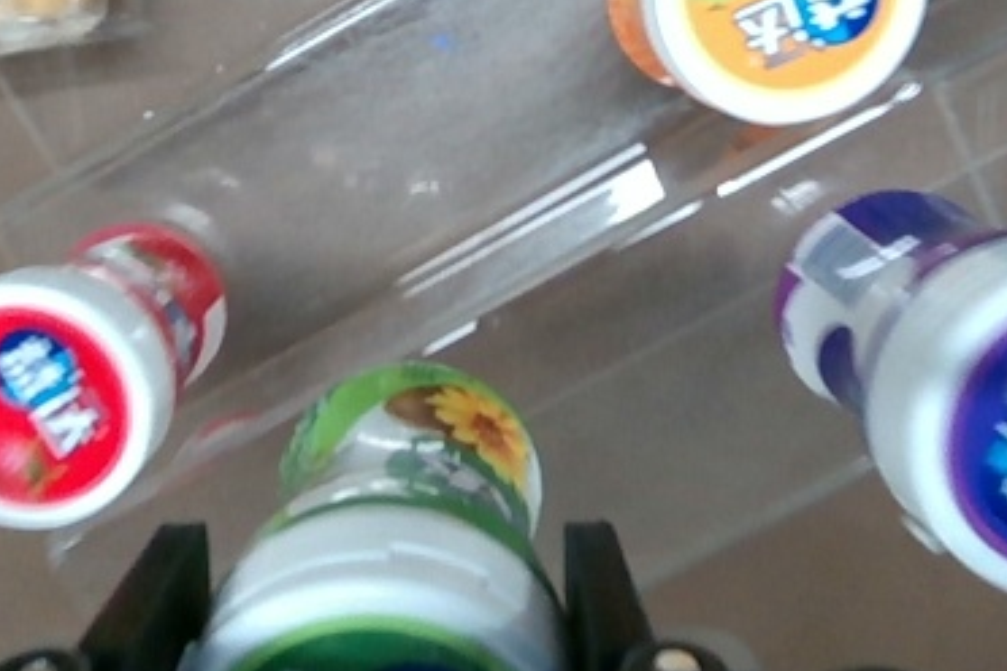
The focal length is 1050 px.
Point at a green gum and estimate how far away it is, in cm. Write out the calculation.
Location: (383, 610)
Edge pixels: (215, 607), (558, 607)
Apparent size = 558 - 215 = 343 px
True size ≈ 4.5 cm
Depth = focal length × true size / apparent size = 1050 × 4.5 / 343 = 13.8 cm
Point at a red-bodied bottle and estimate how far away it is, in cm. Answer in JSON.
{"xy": [58, 374], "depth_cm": 22.1}
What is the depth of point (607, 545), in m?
0.135
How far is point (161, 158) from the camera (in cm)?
38.5
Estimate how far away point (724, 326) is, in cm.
38.8
